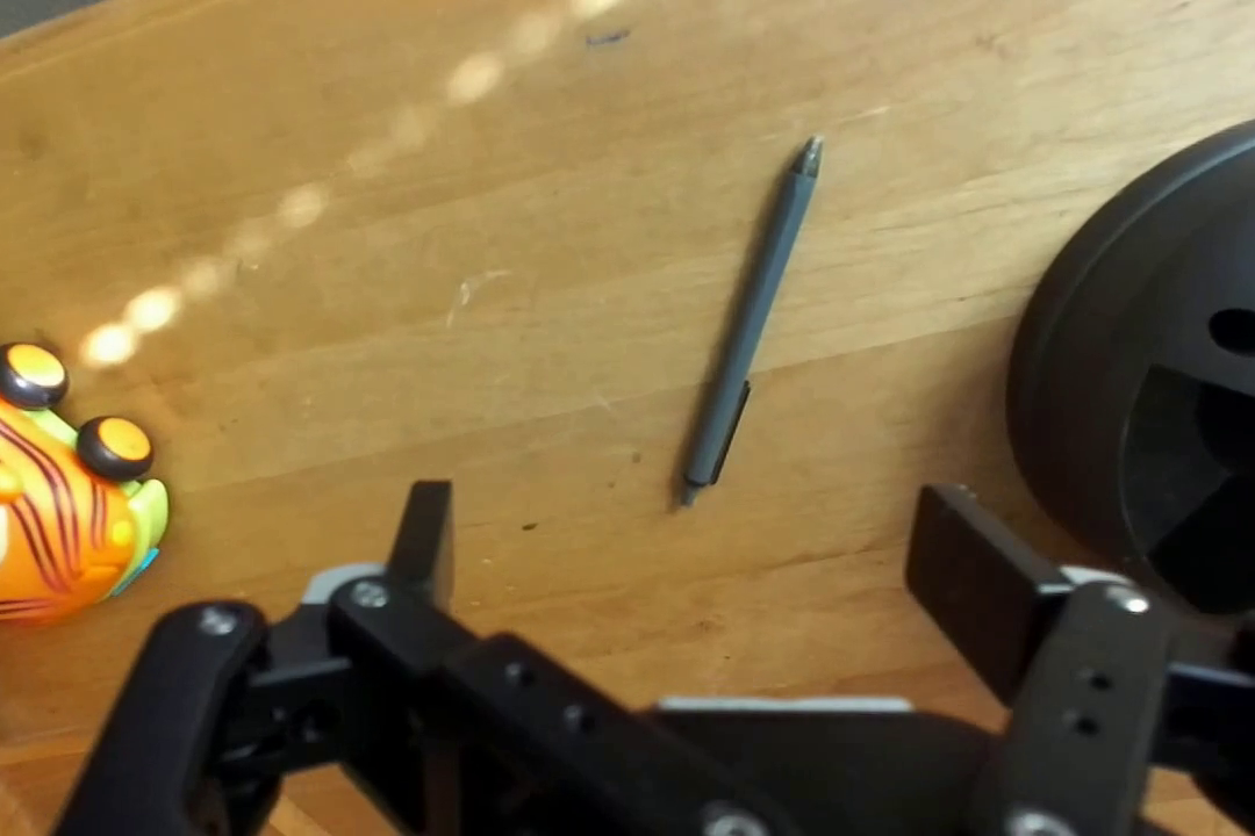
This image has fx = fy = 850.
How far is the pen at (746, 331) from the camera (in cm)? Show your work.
Actual span ~ 14.4 cm
Endpoints: (688, 506), (813, 136)
Span in pixels = sqrt((813 - 688)**2 + (506 - 136)**2) = 391 px
Depth = focal length * actual span / span in pixels = 850 * 14.4 / 391 = 31.3 cm
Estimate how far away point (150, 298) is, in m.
0.337
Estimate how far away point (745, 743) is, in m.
0.090
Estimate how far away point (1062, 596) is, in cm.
12.2
